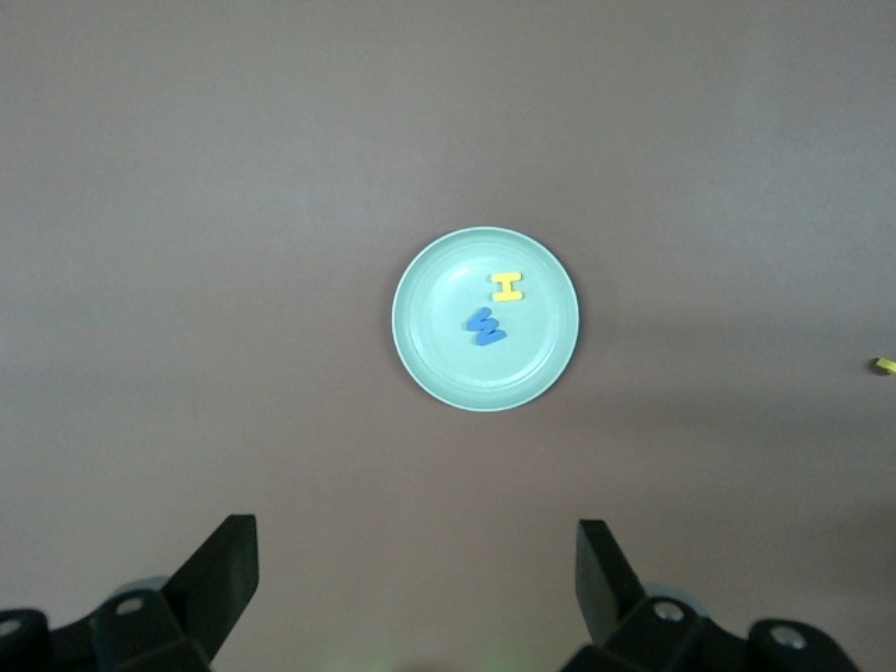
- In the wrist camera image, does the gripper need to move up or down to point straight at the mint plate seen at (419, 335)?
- up
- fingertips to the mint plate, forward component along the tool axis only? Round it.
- 0.44 metres
